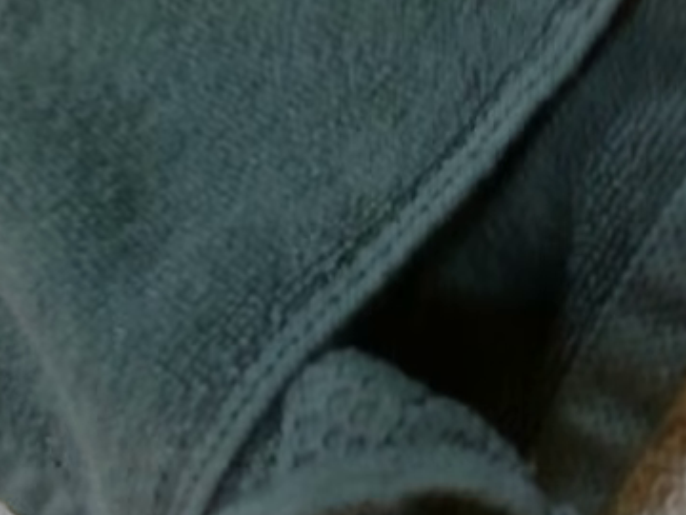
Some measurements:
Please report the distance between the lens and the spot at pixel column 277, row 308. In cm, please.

18 cm

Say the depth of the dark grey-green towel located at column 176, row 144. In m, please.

0.21 m

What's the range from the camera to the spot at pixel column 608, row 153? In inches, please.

7 in

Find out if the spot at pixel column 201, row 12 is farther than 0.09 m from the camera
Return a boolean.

true

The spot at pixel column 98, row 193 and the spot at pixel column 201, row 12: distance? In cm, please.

4 cm

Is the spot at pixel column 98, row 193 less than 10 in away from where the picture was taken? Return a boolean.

true

